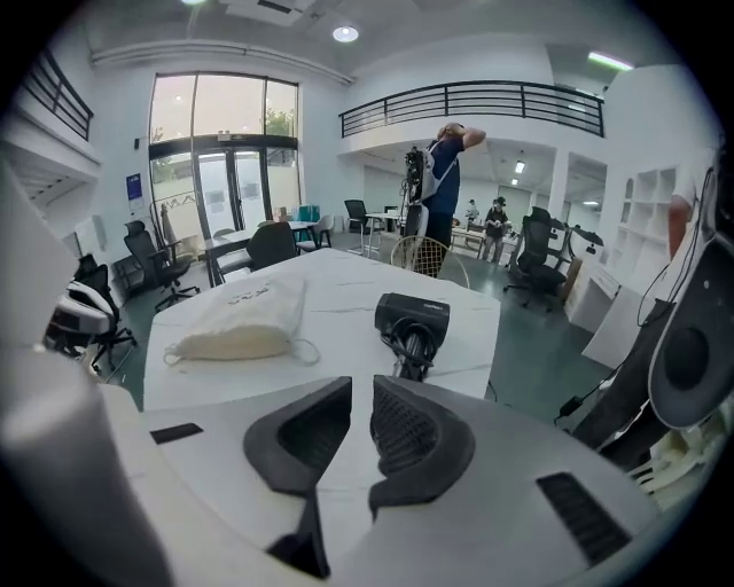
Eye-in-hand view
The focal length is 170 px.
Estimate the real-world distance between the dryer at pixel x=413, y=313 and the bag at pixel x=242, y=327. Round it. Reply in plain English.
Around 0.27 metres.
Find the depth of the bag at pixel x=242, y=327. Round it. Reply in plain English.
About 0.24 metres from the camera.
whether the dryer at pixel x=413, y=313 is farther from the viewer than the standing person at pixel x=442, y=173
No.
